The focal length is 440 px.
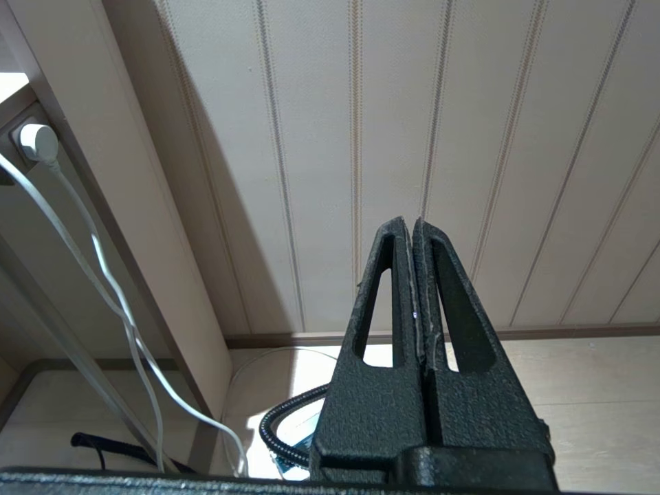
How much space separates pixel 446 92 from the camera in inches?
26.96

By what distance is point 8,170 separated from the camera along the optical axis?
1.381 ft

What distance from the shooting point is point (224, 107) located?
736mm

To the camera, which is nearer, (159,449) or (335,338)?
(159,449)

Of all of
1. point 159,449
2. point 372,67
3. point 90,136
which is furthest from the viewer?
point 159,449

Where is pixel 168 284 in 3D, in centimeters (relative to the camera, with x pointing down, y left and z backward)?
(6.3, 27.5, -79.1)

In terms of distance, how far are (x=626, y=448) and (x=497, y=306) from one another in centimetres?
41.6

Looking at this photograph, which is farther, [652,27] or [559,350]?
[559,350]

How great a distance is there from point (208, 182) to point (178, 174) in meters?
0.054

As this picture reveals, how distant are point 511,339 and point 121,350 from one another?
1040mm

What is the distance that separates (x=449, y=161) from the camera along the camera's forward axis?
0.779 meters

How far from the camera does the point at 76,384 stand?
1.269 metres

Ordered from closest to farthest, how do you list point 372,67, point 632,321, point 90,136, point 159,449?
point 90,136 < point 372,67 < point 159,449 < point 632,321

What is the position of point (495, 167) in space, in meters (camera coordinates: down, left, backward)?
(-0.143, -0.295, -0.777)

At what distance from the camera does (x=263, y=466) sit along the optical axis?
104.1cm

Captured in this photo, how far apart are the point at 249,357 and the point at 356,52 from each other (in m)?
0.859

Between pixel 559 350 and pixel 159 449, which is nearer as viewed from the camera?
pixel 159 449

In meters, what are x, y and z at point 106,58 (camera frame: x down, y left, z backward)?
(-0.240, 0.282, -0.594)

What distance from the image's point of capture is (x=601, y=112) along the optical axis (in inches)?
26.72

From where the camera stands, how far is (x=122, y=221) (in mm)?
634

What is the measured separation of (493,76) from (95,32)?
53.8cm

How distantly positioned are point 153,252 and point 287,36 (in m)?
0.388

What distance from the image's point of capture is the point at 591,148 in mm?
728
